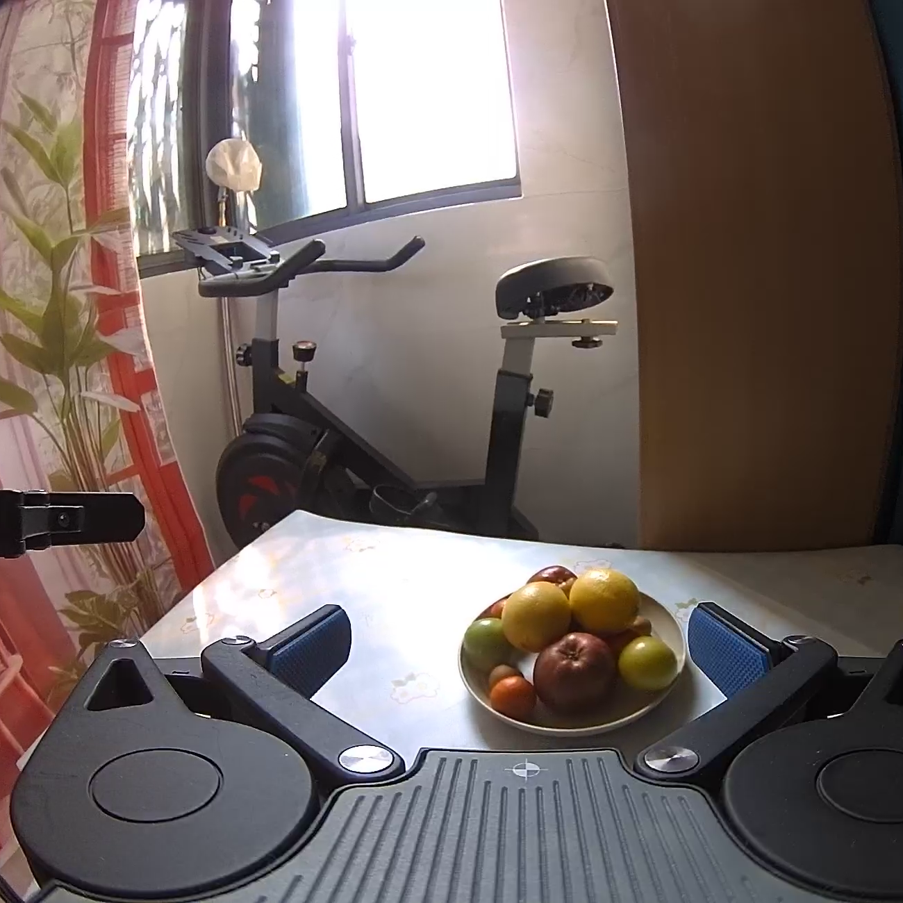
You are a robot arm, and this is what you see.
Input: How far from the camera would you say the exercise bike located at (294, 456) is?
(A) 588 mm
(B) 1088 mm
Output: (B) 1088 mm
Input: width of the red apple located at (576, 669)?
(A) 115 mm
(B) 65 mm
Output: (B) 65 mm
Input: Work out how far the white plate located at (626, 703) is from the camera's viewpoint.
(A) 196 mm
(B) 383 mm
(C) 751 mm
(D) 1470 mm
Output: (B) 383 mm
